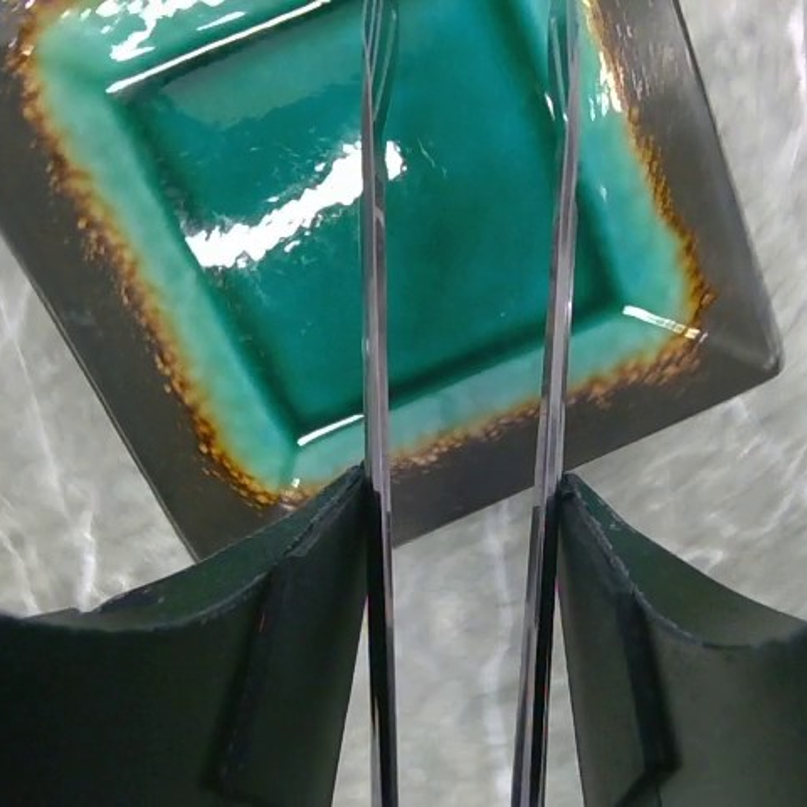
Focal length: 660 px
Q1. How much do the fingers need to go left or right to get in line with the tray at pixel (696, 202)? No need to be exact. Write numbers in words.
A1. right by three inches

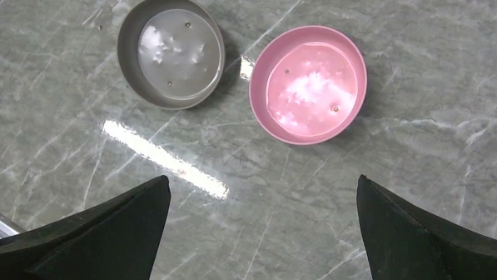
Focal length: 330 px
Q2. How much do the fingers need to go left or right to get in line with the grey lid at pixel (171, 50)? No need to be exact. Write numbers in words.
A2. left by four inches

